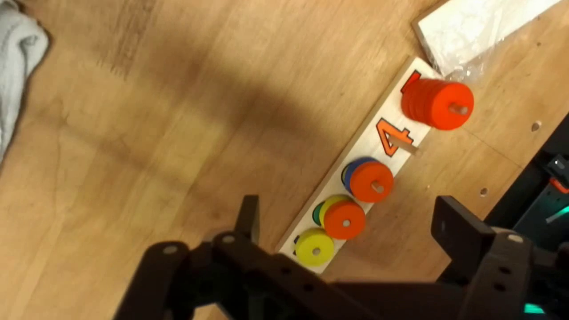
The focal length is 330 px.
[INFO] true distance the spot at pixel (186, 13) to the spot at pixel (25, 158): 0.162 m
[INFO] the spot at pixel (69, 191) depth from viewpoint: 0.259 m
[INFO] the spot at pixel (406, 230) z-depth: 0.340 m
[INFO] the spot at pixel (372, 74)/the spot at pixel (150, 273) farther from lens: The spot at pixel (372, 74)
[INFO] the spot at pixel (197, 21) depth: 0.237 m
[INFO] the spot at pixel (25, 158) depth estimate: 0.244 m
